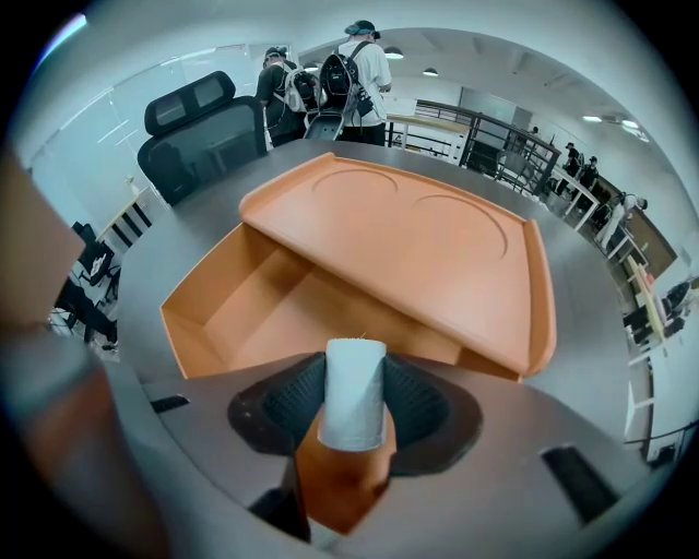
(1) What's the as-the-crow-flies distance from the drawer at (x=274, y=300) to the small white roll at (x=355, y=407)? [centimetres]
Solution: 13.1 cm.
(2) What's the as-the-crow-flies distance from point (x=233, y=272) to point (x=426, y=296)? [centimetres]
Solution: 19.5 cm.
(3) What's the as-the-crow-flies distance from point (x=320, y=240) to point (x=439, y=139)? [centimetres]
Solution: 319.3 cm.
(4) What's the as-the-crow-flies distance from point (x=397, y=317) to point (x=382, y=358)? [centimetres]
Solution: 5.7 cm.
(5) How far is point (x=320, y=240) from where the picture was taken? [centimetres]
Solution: 12.8 cm.
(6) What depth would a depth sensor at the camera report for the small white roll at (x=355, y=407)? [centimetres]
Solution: 8.4 cm.
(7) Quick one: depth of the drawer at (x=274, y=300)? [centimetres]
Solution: 16.8 cm.
